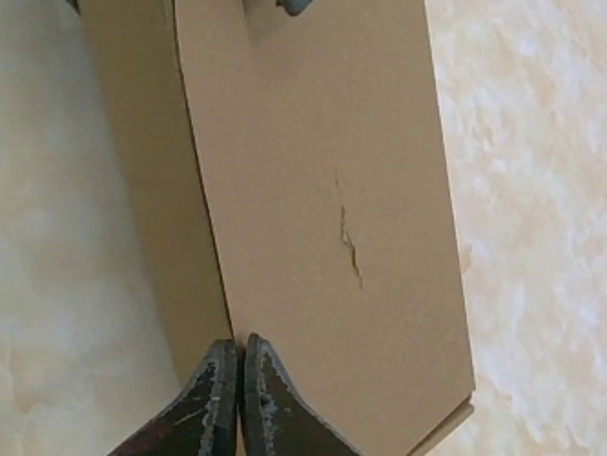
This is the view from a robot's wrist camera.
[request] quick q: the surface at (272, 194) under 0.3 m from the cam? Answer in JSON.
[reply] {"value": true}
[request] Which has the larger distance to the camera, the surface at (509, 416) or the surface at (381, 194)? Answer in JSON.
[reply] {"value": "surface at (509, 416)"}
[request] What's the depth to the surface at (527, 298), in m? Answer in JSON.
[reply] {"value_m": 0.395}
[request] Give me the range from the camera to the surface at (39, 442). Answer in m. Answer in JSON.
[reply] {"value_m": 0.211}
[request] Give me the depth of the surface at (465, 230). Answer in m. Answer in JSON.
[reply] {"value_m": 0.366}
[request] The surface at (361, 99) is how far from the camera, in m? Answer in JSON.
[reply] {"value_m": 0.202}
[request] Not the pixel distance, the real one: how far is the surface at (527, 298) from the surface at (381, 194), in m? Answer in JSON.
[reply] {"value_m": 0.214}
